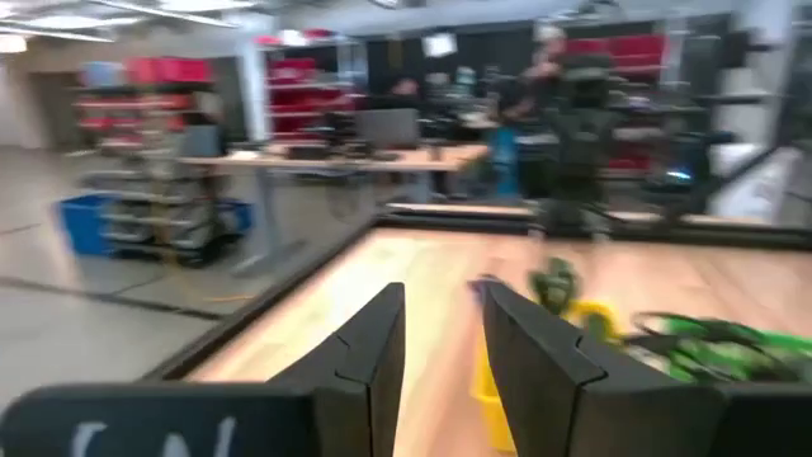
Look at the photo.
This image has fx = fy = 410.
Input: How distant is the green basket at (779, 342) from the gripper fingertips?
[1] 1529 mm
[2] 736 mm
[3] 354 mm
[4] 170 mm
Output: 3
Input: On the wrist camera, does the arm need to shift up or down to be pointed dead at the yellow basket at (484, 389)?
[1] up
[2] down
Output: 2
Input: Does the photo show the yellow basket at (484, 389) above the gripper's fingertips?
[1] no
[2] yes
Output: 1
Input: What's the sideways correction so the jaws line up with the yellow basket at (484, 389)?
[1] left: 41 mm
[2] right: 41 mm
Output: 2
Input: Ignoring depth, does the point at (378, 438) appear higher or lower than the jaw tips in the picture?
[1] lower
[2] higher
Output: 1
